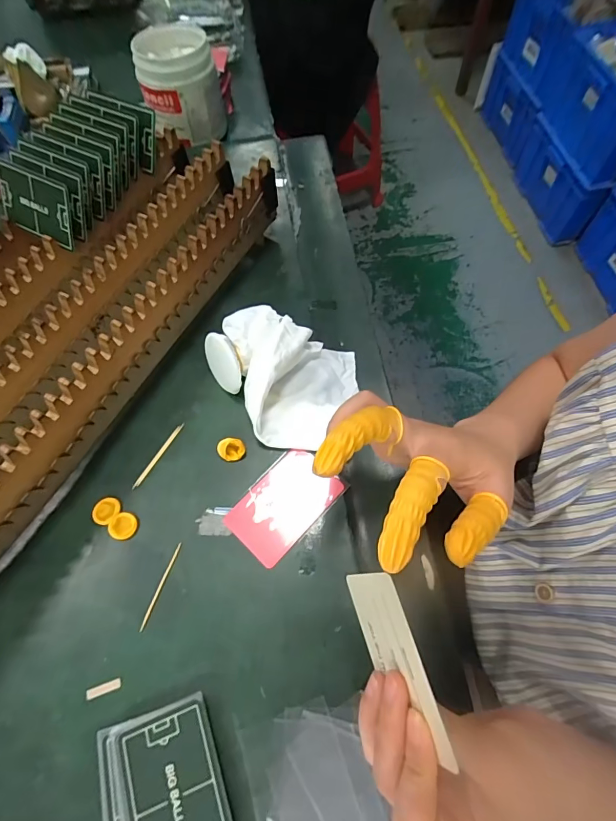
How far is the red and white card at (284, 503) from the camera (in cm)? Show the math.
Opposite edges: (312, 455), (236, 537)
True size ≈ 8.8 cm
Size in the image = √((312 − 236)² + (537 − 455)²) = 112 px
Focal length ≈ 410 px
Distance = focal length × true size / size in the image = 410 × 8.8 / 112 = 32.2 cm
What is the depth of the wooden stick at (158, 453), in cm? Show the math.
Opposite edges: (182, 424), (133, 490)
True size ≈ 6.9 cm
Size in the image = √((182 − 133)² + (490 − 424)²) = 82 px
Distance = focal length × true size / size in the image = 410 × 6.9 / 82 = 34.5 cm
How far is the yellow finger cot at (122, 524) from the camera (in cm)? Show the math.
Opposite edges: (107, 526), (138, 526)
True size ≈ 2.4 cm
Size in the image = 138 − 107 = 31 px
Distance = focal length × true size / size in the image = 410 × 2.4 / 31 = 31.7 cm
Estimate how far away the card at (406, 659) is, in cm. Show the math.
Opposite edges: (374, 572), (444, 768)
True size ≈ 10.7 cm
Size in the image = √((444 − 374)² + (768 − 572)²) = 208 px
Distance = focal length × true size / size in the image = 410 × 10.7 / 208 = 21.1 cm
